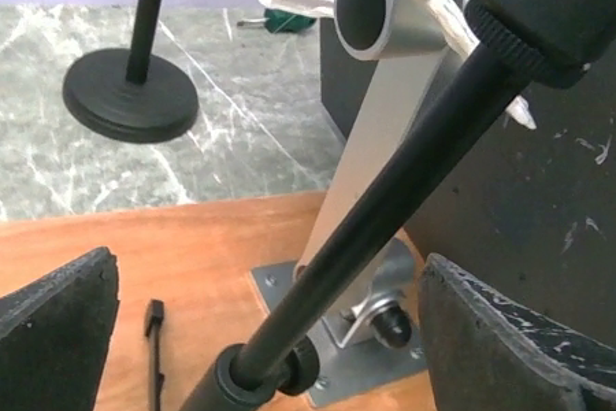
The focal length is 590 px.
Which half of the photo, left or right, would you crop off to get rid of the part of the stand @ (129, 93)?
(A) right (B) left
Answer: (B) left
If this photo were rotated a quarter turn anticlockwise, which part would the stand @ (129, 93) end up in, bottom or top?
(A) top (B) bottom
Answer: (B) bottom
